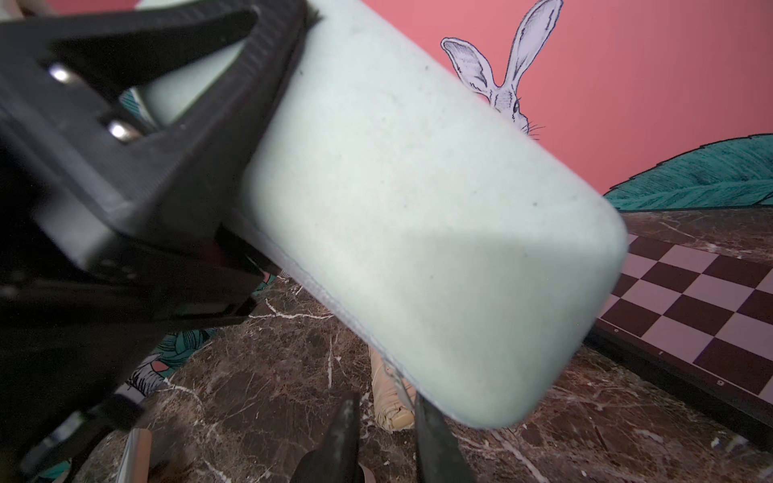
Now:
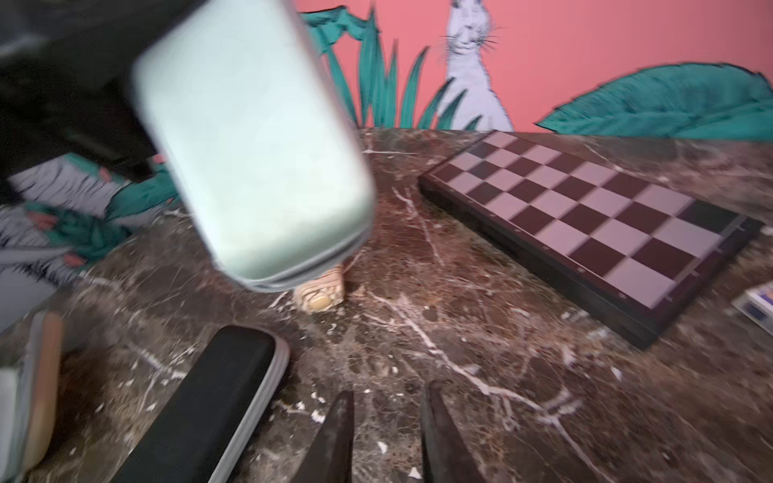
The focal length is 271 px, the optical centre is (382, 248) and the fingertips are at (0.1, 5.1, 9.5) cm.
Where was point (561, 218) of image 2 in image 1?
[665, 314]
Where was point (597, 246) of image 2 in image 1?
[728, 349]
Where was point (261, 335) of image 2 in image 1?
[348, 466]
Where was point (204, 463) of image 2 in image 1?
out of view
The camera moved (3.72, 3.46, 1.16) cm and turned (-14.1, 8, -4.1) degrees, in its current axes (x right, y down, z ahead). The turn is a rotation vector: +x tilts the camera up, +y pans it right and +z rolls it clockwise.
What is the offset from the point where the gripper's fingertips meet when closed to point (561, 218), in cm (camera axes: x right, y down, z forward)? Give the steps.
In image 1: (665, 314)
Lens distortion: small, but non-square pixels can throw off triangulation
Depth ≈ 27.0 cm
Right of the camera ≈ 17.8 cm
Down from the camera ≈ -2.8 cm
Offset = (right, down, depth) − fingertips = (17.8, -2.8, 27.0) − (0.1, 5.1, 9.5) = (17.7, -7.9, 17.5) cm
If I closed now, would that point be between the fingertips? no
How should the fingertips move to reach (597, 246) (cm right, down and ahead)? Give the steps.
In image 1: (728, 349)
Lens distortion: small, but non-square pixels can throw off triangulation
Depth ≈ 24.0 cm
Right of the camera = (x − centre x) × depth / focal length = (597 − 382) × 24.0 / 271 = 19.0 cm
Down from the camera = (y − centre y) × depth / focal length = (246 − 248) × 24.0 / 271 = -0.2 cm
Offset = (right, down, depth) − fingertips = (19.0, -0.2, 24.0) − (0.1, 5.1, 9.5) = (18.9, -5.3, 14.5) cm
If I closed now, would that point be between the fingertips? no
